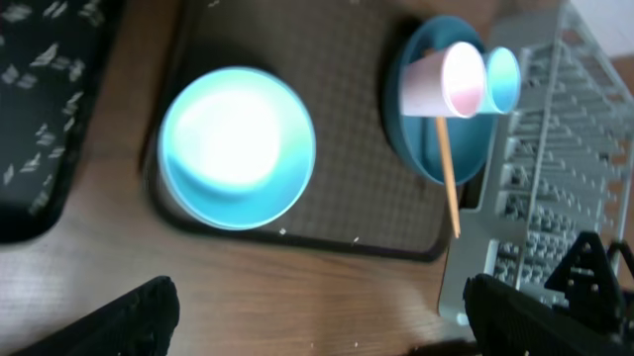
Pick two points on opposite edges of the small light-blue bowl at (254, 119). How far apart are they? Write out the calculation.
Actual span ≈ 12.1 cm
Opposite edges: (180, 205), (293, 92)
Apparent span = √((293 − 180)² + (205 − 92)²) = 160 px
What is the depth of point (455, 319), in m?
0.470
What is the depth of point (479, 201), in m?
0.468
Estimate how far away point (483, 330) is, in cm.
8.3
